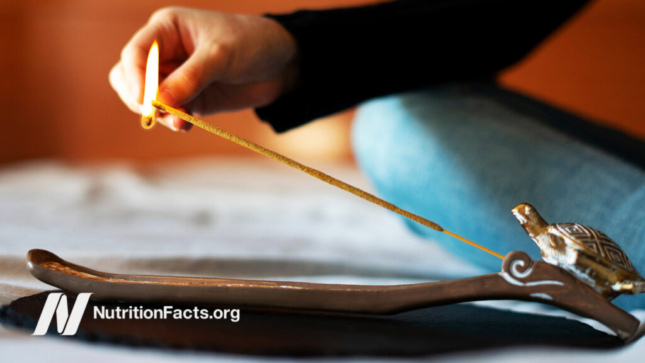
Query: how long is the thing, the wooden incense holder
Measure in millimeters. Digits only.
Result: 250
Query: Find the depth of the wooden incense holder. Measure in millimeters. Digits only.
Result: 315
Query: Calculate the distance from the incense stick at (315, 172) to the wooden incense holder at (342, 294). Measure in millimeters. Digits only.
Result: 54
